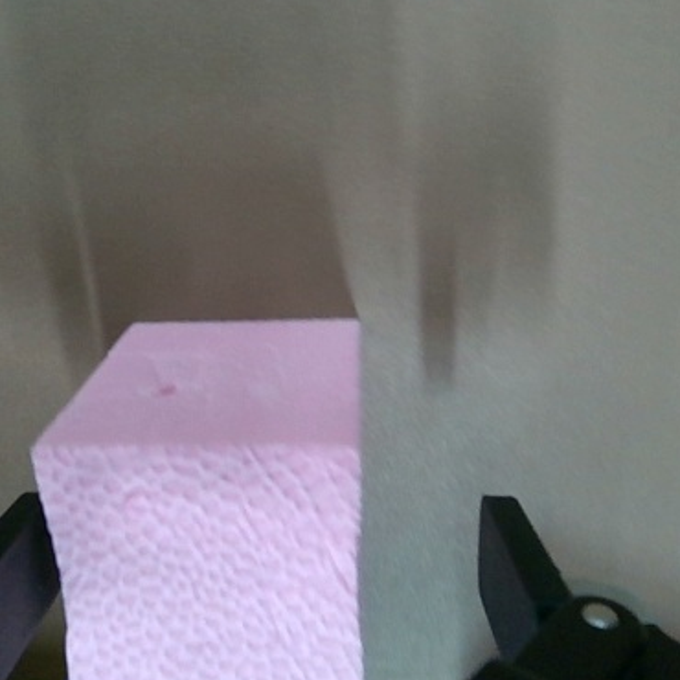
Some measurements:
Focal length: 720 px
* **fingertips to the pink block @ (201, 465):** 50 mm
